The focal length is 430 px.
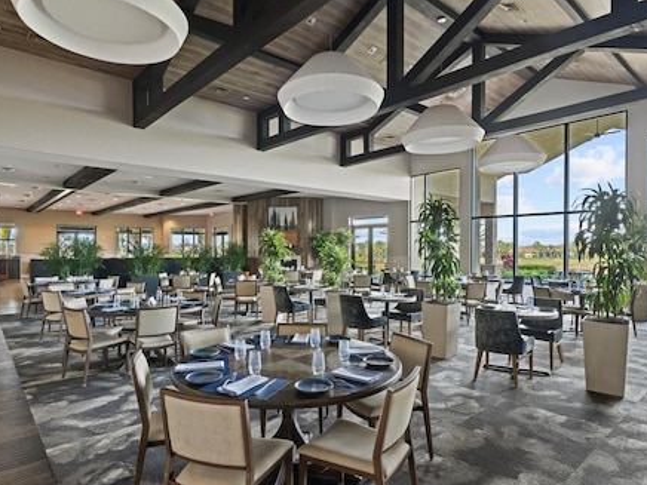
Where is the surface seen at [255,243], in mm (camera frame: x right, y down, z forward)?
(-2490, 71, 15630)

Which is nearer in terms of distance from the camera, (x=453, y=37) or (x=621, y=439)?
(x=621, y=439)

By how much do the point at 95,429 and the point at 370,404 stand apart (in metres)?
2.31

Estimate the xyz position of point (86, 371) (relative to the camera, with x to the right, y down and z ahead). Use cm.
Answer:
(-253, 138, 450)

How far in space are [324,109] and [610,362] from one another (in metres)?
4.05

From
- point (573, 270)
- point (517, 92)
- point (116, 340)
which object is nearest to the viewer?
point (116, 340)

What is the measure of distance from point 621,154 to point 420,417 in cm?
877

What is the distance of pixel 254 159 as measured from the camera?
31.0 feet

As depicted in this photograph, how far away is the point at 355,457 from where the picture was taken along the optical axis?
2.09m

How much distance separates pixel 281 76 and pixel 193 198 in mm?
8283

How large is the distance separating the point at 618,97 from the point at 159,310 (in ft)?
25.4

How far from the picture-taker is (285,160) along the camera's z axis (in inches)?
400

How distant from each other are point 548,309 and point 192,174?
6674 millimetres

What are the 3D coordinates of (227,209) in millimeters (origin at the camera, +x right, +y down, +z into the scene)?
(-4732, -1587, 21029)

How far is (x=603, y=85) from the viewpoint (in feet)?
31.0

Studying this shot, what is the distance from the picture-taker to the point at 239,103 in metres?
8.93

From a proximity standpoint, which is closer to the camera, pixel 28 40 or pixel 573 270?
pixel 28 40

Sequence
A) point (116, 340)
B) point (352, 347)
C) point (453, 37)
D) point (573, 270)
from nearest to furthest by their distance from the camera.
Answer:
point (352, 347), point (116, 340), point (453, 37), point (573, 270)

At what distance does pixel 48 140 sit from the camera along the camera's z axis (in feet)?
21.9

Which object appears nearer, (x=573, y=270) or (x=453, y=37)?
(x=453, y=37)

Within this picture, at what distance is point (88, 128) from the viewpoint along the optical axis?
23.2ft

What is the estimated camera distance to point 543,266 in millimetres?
10684

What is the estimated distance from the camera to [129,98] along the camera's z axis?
754cm
